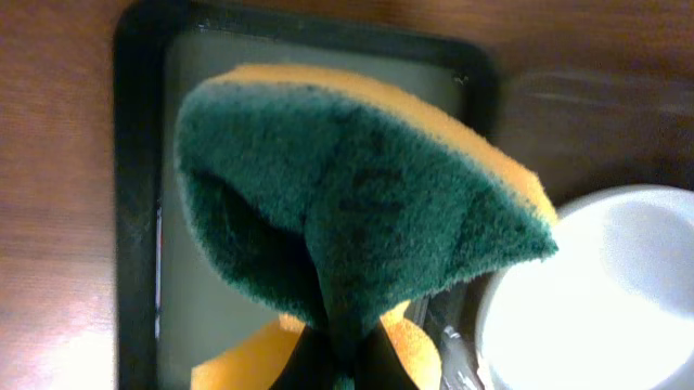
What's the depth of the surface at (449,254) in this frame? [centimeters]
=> 6.9
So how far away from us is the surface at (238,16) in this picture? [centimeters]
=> 18.4
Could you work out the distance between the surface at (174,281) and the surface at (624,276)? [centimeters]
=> 30.1
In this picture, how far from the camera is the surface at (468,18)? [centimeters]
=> 20.4
